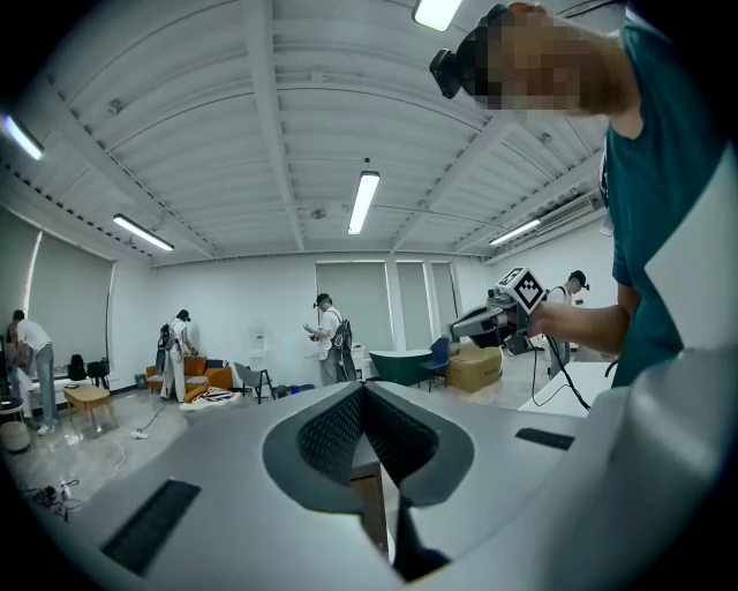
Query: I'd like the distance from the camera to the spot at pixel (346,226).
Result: It's roughly 3.16 m from the lens.
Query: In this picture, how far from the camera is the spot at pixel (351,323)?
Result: Roughly 3.80 m from the viewpoint.
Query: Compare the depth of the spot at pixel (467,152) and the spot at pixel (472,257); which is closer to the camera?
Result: Looks like the spot at pixel (467,152).
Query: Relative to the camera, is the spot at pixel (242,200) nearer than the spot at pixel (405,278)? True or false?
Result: true
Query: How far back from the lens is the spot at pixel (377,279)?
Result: 4.12 m, roughly.
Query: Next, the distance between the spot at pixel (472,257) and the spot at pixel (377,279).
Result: Around 3.19 m, point to point.
